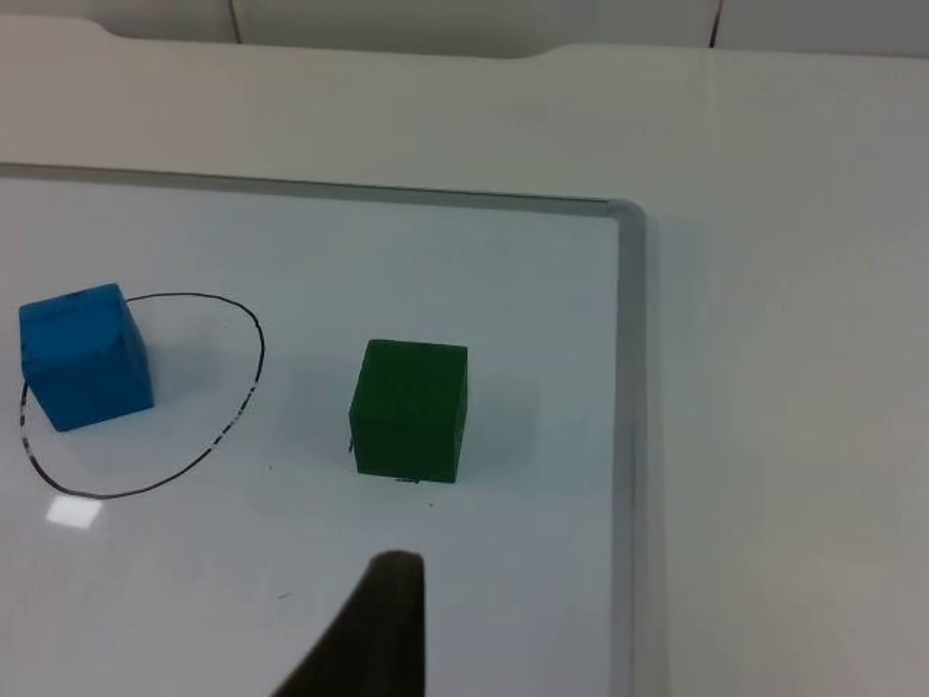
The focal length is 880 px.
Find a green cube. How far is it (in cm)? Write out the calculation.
Position in the image: (408, 413)
Edge pixels: (402, 479), (414, 343)
Apparent span = sqrt((414 - 402)^2 + (479 - 343)^2) = 137 px
Physical span: about 6.6 cm
Distance from the camera = focal length * physical span / apparent span = 880 * 6.6 / 137 = 42.4 cm
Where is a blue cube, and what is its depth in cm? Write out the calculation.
Position in the image: (84, 362)
Edge pixels: (67, 296), (99, 421)
Apparent span = sqrt((99 - 67)^2 + (421 - 296)^2) = 129 px
Physical span: about 6.5 cm
Distance from the camera = focal length * physical span / apparent span = 880 * 6.5 / 129 = 44.3 cm
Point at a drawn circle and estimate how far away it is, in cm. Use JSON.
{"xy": [234, 304], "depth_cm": 51.8}
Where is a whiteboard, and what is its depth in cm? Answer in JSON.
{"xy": [195, 587], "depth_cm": 39.6}
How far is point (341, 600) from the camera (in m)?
0.390
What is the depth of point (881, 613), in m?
0.380
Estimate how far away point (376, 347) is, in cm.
41.7
